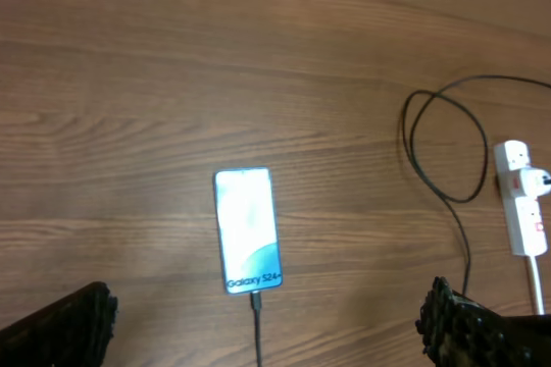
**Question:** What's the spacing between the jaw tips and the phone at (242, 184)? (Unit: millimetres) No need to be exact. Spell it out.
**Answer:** Three hundred forty-eight millimetres.

